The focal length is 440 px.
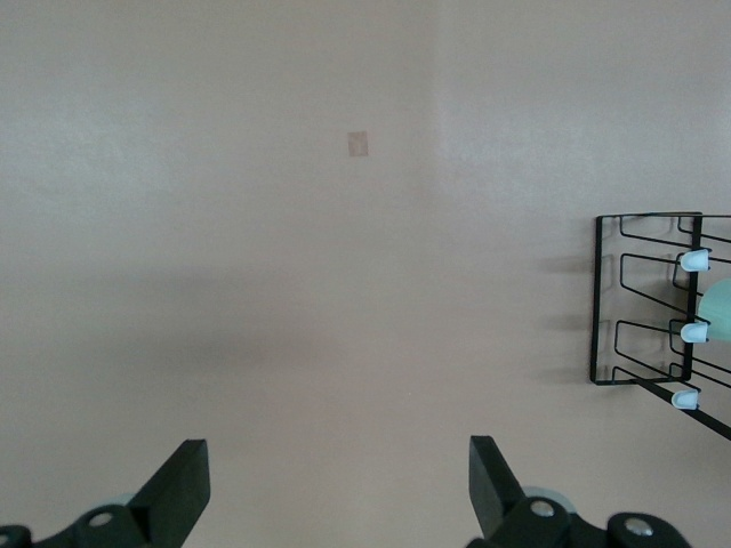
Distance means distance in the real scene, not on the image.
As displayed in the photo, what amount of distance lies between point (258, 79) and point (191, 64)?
8.2 centimetres

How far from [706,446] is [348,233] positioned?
22.86 inches

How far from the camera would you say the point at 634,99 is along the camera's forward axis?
540 millimetres

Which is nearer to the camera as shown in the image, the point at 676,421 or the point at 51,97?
the point at 51,97

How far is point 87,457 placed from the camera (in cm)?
60.5

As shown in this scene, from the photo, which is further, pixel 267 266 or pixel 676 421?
pixel 676 421

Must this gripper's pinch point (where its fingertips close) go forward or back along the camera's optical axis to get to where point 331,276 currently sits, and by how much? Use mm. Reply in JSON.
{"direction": "forward", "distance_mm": 405}

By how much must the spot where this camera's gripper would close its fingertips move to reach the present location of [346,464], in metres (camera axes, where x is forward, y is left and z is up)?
(0.447, 0.021, -0.194)

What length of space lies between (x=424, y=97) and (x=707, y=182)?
14.82 inches

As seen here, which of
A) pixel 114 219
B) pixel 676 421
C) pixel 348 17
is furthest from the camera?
pixel 676 421

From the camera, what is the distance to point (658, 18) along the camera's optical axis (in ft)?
1.725

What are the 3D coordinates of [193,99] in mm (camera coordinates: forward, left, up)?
(533, 213, 217)

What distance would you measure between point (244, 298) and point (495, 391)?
35.5 centimetres

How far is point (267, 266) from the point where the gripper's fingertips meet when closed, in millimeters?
427

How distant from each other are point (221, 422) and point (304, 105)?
0.429 metres

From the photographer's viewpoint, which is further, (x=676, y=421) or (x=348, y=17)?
(x=676, y=421)

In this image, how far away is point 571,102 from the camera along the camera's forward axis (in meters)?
0.539

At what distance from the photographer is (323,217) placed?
1.829 feet

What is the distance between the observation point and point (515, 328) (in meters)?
0.584

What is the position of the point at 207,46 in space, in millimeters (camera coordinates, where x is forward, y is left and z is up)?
(523, 193, 278)

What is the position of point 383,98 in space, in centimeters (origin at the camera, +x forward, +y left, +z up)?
(53.6, -1.7, 21.9)

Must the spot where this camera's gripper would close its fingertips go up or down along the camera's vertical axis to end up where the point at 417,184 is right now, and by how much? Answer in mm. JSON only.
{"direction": "up", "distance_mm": 180}

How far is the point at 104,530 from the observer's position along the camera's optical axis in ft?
0.326

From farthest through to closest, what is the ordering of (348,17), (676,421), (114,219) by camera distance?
(676,421) > (114,219) > (348,17)

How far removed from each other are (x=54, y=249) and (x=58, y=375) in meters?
0.169

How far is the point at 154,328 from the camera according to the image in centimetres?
57.8

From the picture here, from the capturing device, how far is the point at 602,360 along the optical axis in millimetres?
592
